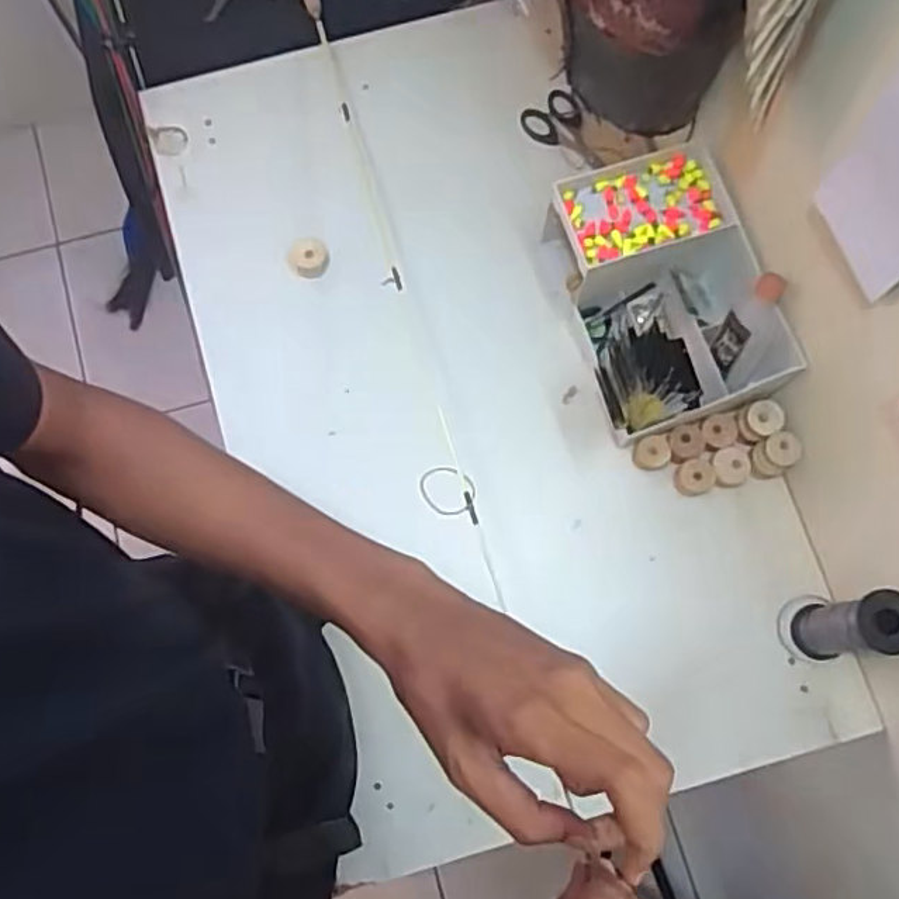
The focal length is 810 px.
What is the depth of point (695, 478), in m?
0.74
